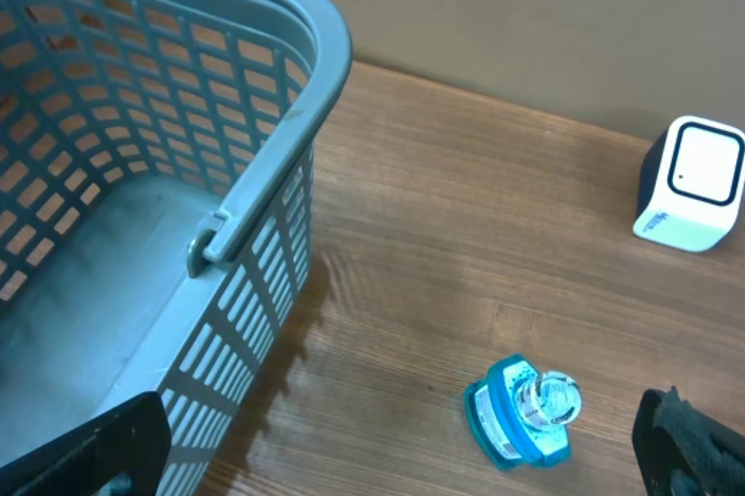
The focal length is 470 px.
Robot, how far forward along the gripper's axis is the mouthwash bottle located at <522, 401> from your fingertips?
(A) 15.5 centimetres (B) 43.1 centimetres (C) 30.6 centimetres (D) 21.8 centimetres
(A)
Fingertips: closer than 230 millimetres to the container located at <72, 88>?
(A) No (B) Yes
(A)
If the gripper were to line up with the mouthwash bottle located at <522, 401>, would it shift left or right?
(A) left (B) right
(B)
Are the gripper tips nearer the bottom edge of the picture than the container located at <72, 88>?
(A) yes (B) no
(A)
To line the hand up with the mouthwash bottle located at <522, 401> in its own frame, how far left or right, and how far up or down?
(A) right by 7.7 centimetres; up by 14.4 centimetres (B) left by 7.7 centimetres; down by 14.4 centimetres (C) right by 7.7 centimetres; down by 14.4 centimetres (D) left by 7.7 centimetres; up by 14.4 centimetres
(C)
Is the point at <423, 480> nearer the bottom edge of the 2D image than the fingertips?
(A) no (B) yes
(B)
